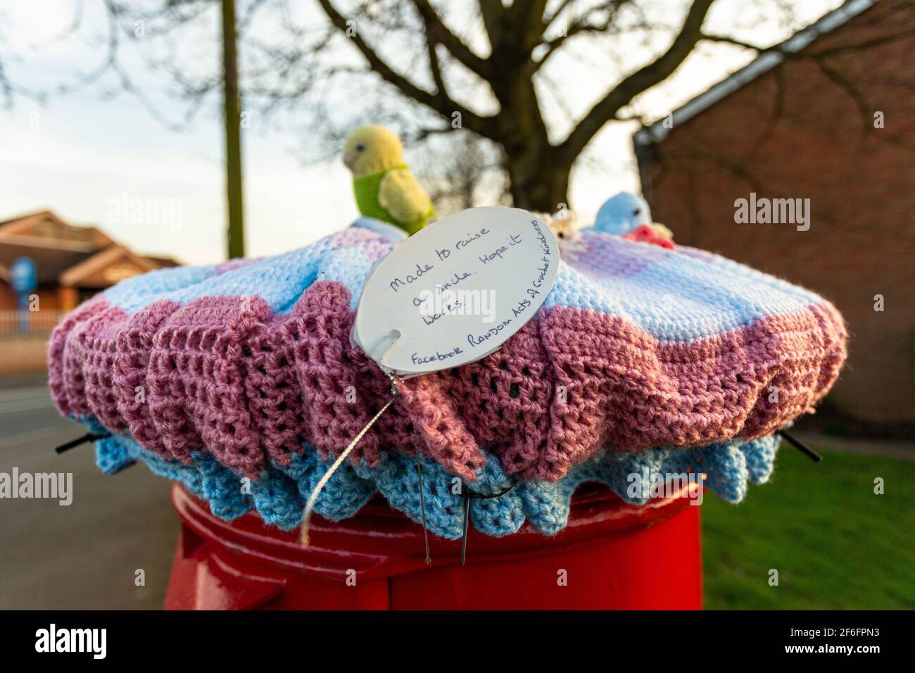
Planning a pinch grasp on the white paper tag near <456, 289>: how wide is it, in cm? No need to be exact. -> 9 cm.
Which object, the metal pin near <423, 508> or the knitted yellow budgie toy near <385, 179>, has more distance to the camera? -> The knitted yellow budgie toy.
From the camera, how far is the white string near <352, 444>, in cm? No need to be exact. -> 38 cm.
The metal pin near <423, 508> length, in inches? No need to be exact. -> 3 in.
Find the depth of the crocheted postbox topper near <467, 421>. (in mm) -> 426 mm.
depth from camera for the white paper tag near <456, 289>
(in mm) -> 425 mm.
